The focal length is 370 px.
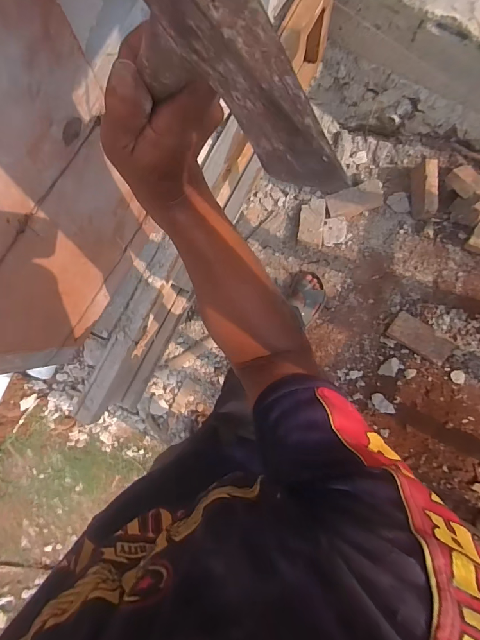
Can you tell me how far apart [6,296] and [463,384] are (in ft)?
3.727

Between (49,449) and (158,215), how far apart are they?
56.24 inches

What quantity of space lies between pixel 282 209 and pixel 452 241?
54.2cm

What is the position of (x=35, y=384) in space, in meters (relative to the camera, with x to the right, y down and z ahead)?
(-0.760, 0.234, 1.364)

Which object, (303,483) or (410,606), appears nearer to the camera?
(410,606)

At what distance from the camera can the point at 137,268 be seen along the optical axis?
758 millimetres

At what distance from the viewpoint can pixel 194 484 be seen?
0.465 m

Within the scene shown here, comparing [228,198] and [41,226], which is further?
[228,198]

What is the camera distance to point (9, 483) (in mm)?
1407

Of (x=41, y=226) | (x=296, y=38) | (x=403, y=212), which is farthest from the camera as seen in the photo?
(x=403, y=212)

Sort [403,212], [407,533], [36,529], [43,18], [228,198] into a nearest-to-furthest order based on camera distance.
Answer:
1. [407,533]
2. [43,18]
3. [228,198]
4. [403,212]
5. [36,529]

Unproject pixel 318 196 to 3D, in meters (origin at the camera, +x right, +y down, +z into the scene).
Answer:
(0.271, -0.438, 1.293)

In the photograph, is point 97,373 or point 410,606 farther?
point 97,373

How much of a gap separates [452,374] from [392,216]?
0.507 metres

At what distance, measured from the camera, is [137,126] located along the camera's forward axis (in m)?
0.190

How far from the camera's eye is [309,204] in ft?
4.166

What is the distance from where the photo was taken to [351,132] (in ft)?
4.222

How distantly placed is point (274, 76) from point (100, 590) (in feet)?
1.060

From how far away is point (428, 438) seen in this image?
1.092m

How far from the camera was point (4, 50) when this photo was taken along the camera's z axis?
0.246 meters

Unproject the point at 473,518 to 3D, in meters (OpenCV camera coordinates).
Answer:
(0.613, 0.519, 1.079)

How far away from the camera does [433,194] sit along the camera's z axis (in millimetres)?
1134

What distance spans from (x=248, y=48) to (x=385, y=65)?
1192mm
